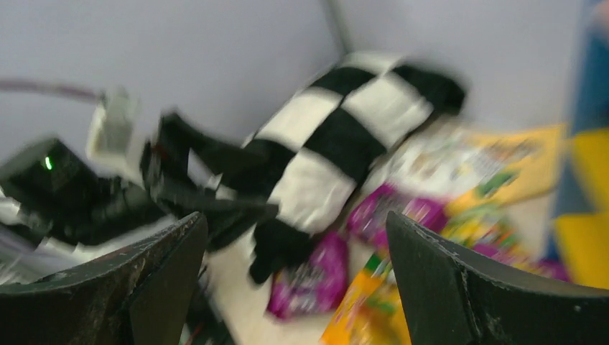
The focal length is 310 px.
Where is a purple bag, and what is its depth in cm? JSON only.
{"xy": [309, 287], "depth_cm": 54.9}
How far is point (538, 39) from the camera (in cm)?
55.0
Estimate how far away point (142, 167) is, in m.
0.280
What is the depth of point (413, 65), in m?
0.737
